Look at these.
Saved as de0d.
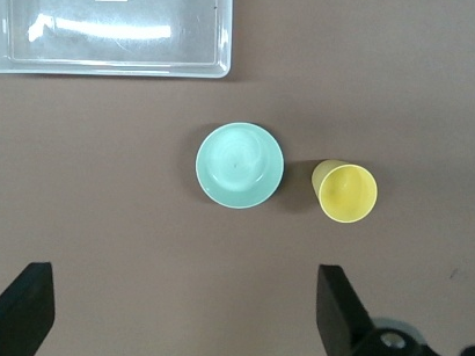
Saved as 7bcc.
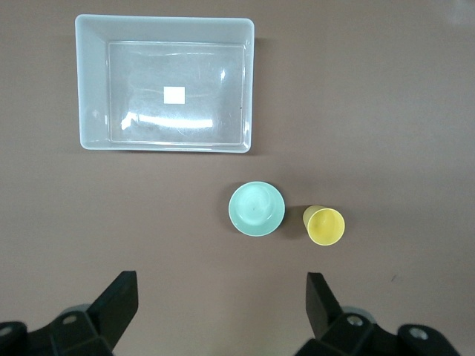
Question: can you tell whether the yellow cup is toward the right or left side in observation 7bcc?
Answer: Right

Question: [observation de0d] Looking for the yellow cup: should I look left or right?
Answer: Right

